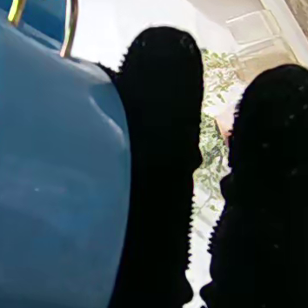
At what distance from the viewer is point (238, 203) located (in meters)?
0.099

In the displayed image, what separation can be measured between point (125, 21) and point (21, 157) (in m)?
0.920

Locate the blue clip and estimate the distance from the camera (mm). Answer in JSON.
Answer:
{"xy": [22, 179], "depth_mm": 70}

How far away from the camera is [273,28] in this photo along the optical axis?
2.729 feet

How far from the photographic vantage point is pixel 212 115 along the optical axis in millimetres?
788

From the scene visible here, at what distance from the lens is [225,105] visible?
79.6 cm

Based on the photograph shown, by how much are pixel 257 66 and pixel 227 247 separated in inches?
29.78

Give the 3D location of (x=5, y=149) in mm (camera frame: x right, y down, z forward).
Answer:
(-22, -1, 68)

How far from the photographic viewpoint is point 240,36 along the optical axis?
863 mm

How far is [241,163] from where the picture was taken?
10.0 centimetres

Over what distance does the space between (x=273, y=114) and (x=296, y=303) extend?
0.036 metres

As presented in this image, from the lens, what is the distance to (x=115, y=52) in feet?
2.993

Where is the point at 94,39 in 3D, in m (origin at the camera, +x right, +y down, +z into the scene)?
(-0.121, -0.226, 0.944)

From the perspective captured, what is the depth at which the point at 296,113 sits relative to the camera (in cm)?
9.6
